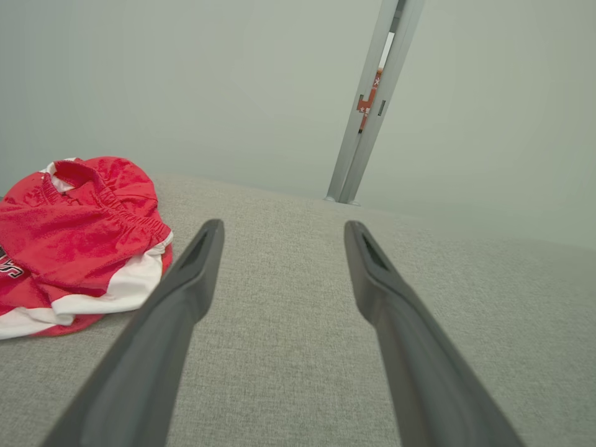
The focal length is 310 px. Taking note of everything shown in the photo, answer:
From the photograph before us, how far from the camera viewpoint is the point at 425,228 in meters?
0.47

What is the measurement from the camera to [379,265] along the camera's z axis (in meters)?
0.09

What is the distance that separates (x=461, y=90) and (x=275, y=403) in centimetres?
75.0

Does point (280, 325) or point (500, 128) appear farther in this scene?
point (500, 128)

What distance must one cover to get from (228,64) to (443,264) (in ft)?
1.88

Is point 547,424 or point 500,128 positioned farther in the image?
point 500,128

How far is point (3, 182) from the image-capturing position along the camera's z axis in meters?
0.74

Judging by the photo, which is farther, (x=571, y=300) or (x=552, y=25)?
(x=552, y=25)

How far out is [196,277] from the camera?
0.08 metres

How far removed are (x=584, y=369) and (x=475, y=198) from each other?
625 mm

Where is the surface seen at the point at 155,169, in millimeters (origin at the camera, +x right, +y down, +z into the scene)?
(-366, -142, 750)

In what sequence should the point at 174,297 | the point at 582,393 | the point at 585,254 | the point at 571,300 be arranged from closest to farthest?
the point at 174,297, the point at 582,393, the point at 571,300, the point at 585,254

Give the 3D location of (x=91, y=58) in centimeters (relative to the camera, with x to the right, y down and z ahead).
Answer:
(-45.5, -36.6, 61.2)

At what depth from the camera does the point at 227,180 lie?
0.78 metres

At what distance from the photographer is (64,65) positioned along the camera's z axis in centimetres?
61.5

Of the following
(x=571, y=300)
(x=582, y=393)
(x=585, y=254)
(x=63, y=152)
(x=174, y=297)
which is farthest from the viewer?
(x=63, y=152)

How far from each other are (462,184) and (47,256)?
0.87 meters

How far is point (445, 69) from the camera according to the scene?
0.67 metres

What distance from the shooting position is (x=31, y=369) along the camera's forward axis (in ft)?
0.59

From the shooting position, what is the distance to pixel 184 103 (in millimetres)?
673

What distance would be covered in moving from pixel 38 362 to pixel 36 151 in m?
0.78

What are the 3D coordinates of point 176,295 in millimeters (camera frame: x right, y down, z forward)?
(-30, 18, 73)

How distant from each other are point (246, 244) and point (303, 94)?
47.4 centimetres
